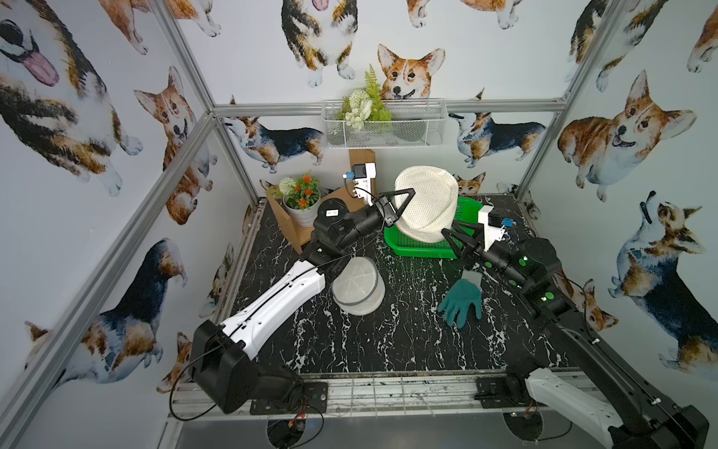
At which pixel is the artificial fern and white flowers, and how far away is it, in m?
(361, 105), 0.807 m
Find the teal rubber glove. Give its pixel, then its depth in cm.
(466, 292), 95.0 cm
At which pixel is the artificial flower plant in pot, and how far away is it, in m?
(301, 192), 0.944 m
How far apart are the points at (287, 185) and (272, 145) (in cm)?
22.4
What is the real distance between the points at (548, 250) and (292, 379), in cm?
61.3
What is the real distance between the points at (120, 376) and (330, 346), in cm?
47.8
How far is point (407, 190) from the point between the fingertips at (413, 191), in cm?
1.6
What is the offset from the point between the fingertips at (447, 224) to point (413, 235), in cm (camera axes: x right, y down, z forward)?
-7.4, 2.8, 5.5
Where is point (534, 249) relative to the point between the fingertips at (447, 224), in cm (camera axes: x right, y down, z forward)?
12.6, 4.3, -14.4
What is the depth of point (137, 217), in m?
0.624
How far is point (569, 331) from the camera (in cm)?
49.0
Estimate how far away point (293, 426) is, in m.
0.736
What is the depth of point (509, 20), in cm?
78.5
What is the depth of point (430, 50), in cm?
84.0
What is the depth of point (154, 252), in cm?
69.7
